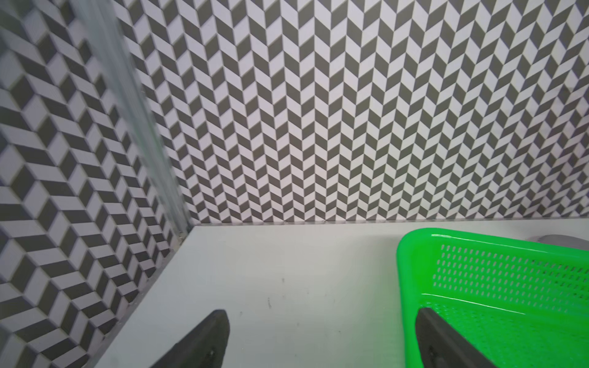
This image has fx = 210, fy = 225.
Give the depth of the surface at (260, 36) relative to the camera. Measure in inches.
Approximately 12.8 in.
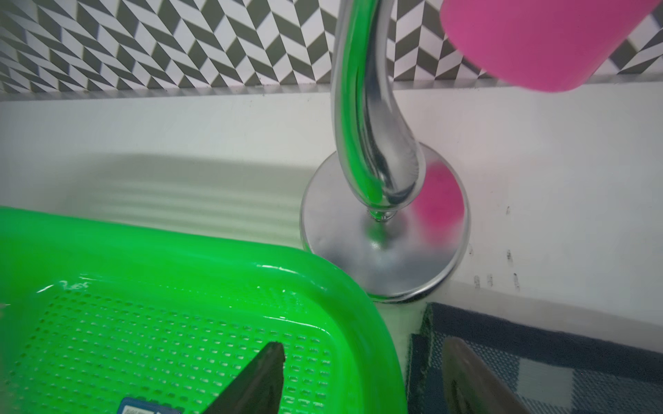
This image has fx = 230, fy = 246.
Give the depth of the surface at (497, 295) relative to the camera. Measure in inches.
Approximately 7.7 in.
